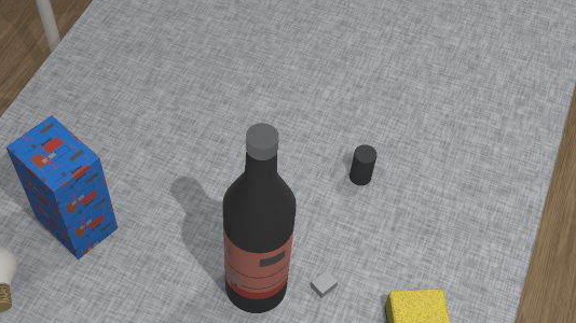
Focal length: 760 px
Input: Figure out whether the cylinder at 362,165 or the box at 64,185 is nearer the camera.
Output: The box.
Input: Figure out whether the block at 324,283 or the bottle at 258,226 is nearer the camera.
Output: The bottle.
Input: Figure out whether pixel 477,150 or pixel 107,205 is nearer the camera.
Output: Pixel 107,205.
Input: Figure out whether pixel 507,125 or pixel 64,210 is nearer the camera.
Output: Pixel 64,210.
Input: From this vantage point, how far off is pixel 26,190? Don't use digits.
Output: Thirty-six inches.
Input: What depth would a depth sensor at the camera report for pixel 342,179? Don't use digits.
Output: Forty-one inches.
